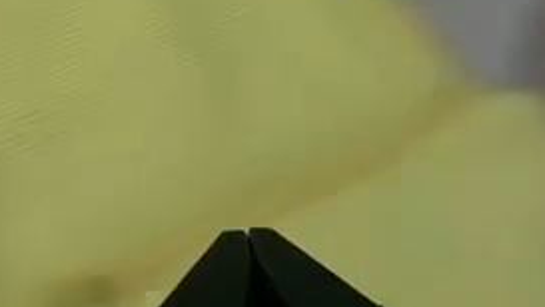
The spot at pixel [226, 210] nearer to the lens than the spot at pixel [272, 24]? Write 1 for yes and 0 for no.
1

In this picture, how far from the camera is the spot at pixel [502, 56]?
roughly 10.9 inches

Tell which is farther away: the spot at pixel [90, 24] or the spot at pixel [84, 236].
the spot at pixel [90, 24]

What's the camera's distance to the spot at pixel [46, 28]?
roughly 6.9 inches

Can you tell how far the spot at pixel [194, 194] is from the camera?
roughly 6.9 inches

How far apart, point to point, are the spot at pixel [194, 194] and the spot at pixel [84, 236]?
roughly 1.3 inches

